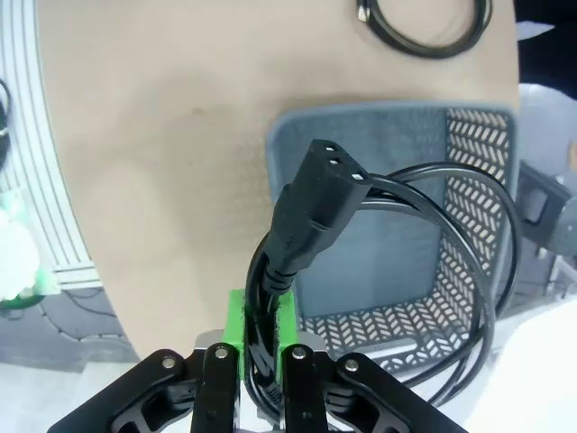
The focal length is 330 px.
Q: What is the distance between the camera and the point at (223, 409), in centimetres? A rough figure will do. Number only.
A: 7
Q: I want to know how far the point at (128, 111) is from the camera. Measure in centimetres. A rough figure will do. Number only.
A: 32
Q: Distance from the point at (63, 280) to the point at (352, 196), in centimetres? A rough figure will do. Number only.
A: 68
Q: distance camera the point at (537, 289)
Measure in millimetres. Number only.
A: 1673
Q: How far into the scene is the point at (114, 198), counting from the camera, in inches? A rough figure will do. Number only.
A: 14
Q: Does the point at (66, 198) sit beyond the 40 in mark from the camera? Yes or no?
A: No
